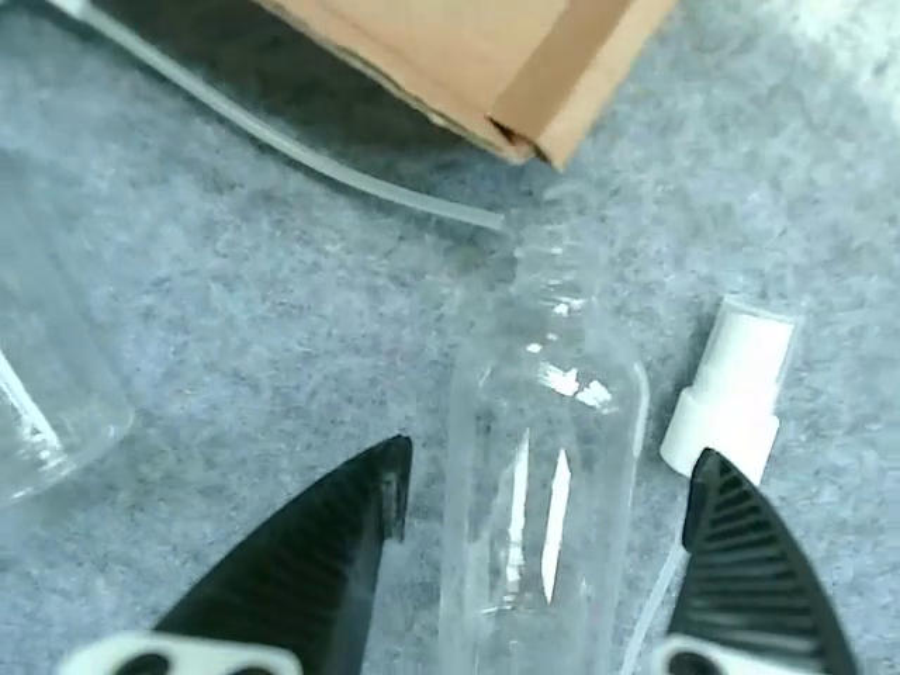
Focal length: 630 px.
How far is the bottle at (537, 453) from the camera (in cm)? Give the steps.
Real span: about 4.9 cm
Edges: (449, 447), (635, 460)
Span in pixels = sqrt((635 - 449)^2 + (460 - 447)^2) = 186 px
Depth = focal length * real span / span in pixels = 630 * 4.9 / 186 = 16.6 cm
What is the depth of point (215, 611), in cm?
8.1
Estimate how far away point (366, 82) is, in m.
0.134
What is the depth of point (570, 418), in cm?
16.1
